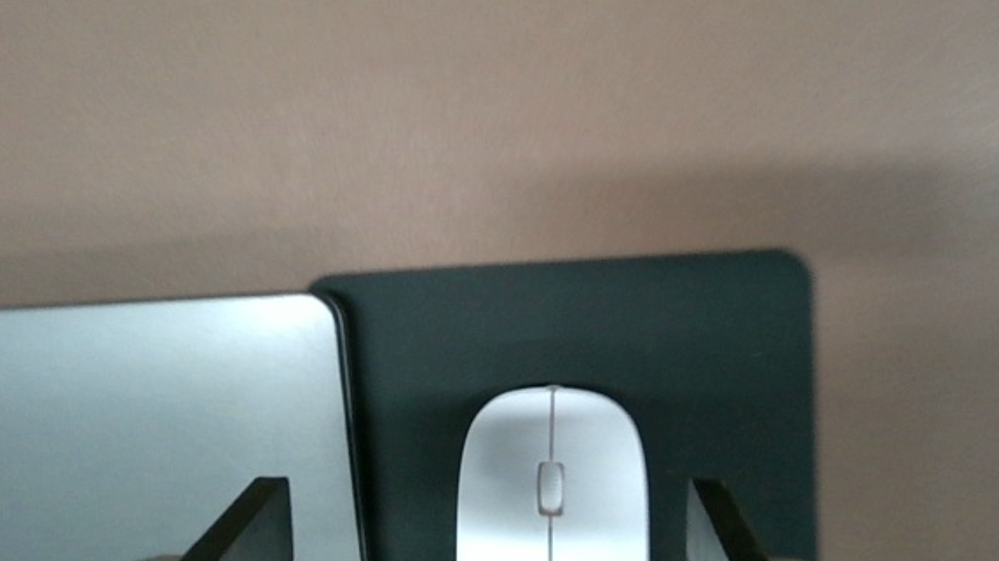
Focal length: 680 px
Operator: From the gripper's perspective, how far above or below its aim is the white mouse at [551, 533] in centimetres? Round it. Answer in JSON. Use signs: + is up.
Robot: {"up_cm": -3}
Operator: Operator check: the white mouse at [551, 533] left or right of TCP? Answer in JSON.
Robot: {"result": "right"}
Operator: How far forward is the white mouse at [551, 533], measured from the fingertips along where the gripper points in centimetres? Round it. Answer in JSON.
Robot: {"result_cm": 4}
